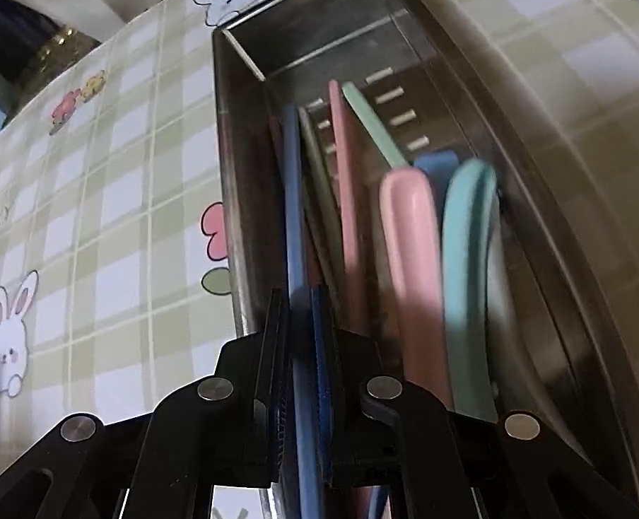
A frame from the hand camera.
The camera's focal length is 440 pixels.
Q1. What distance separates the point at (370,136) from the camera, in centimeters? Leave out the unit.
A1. 17.8

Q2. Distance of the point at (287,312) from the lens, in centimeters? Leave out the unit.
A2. 11.0

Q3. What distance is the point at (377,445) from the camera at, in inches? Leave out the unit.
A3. 2.9

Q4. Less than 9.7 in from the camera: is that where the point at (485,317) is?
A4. yep

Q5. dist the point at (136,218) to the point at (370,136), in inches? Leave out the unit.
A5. 5.4

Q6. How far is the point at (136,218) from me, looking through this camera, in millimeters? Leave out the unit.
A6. 230

